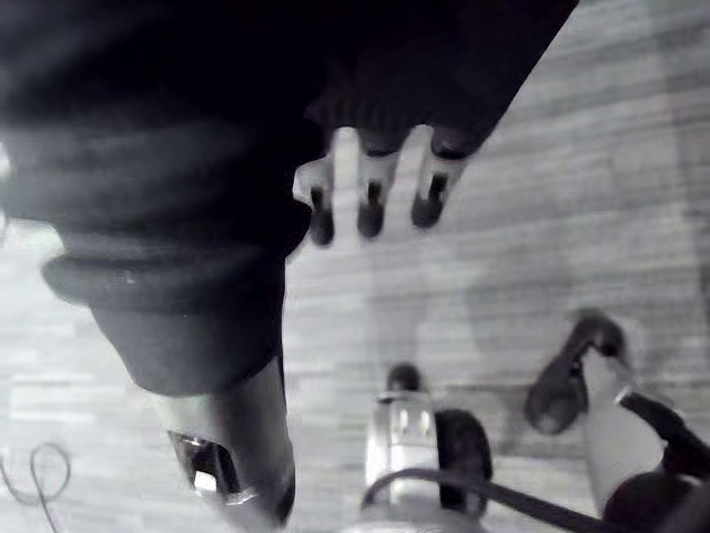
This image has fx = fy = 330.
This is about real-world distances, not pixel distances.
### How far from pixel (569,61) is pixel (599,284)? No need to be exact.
377 millimetres

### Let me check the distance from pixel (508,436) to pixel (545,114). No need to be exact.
525 millimetres

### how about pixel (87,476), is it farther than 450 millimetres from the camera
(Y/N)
Y

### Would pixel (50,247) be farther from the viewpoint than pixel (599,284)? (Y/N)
Y

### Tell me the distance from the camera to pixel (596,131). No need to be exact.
532 millimetres

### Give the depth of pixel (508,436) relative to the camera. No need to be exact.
527 millimetres

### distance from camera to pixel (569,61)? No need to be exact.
556 millimetres

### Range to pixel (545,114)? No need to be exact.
554 millimetres

